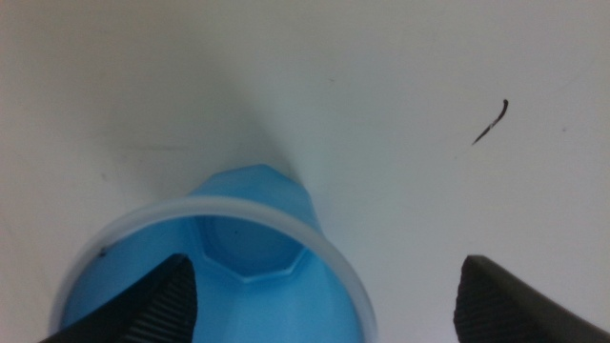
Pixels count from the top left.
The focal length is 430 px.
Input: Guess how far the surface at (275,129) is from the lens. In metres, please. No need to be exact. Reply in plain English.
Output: It's about 0.16 meters away.
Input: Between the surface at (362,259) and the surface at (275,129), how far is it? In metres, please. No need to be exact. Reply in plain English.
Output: My estimate is 0.06 meters.
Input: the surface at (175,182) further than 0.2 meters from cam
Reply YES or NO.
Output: NO
